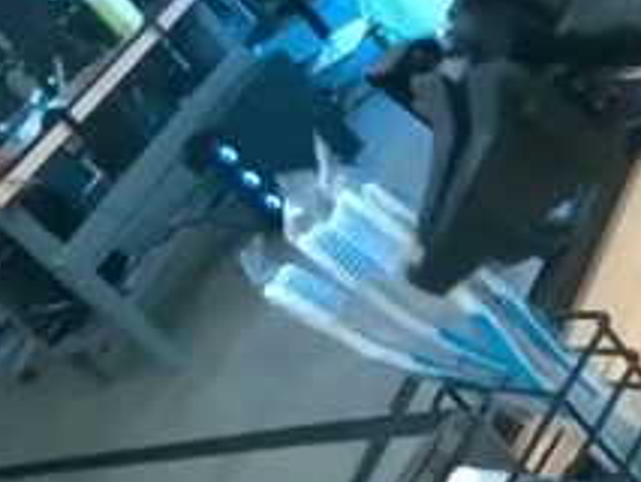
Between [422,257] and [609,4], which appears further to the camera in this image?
[422,257]

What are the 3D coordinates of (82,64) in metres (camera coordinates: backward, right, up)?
(-3.888, -0.852, 0.637)

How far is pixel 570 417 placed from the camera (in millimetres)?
368

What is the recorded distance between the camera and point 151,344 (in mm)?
3458

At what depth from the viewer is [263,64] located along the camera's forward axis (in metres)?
3.73

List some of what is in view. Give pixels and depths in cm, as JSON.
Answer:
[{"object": "caddy", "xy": [579, 402], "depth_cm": 36.0}]

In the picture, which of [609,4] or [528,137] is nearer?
[609,4]

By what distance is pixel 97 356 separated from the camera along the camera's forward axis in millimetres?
4042

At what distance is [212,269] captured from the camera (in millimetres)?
4052

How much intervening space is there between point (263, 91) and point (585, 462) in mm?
3406

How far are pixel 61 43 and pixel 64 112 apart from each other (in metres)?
0.56

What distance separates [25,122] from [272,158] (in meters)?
0.85

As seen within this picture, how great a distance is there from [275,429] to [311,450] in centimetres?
24.0

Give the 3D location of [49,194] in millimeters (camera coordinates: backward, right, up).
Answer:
(-3580, -906, 148)

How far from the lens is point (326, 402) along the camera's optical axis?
260.4cm

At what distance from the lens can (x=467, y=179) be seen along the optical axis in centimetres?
32.8

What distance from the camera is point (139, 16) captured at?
3772 mm

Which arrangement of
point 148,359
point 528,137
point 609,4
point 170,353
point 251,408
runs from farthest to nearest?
point 148,359, point 170,353, point 251,408, point 528,137, point 609,4
